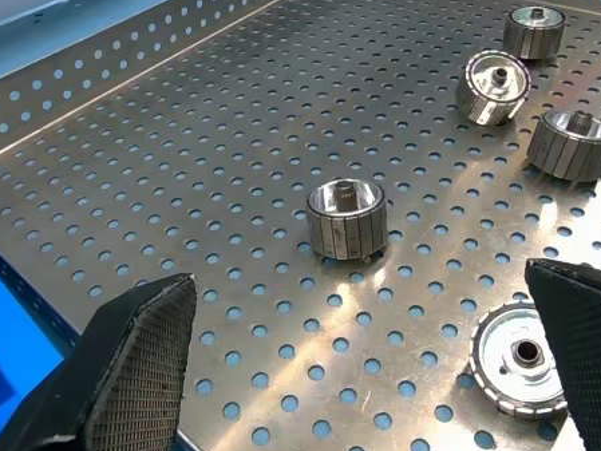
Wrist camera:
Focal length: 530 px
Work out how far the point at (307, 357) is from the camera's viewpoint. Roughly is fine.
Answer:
210 millimetres
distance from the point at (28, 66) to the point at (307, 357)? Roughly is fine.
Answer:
265 millimetres
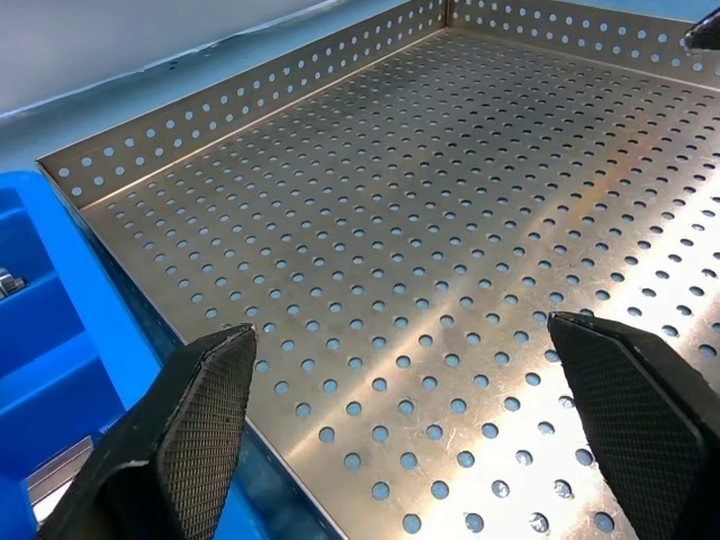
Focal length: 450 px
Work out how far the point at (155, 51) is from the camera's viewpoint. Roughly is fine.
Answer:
430 millimetres
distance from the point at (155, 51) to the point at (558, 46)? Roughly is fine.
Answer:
385 millimetres
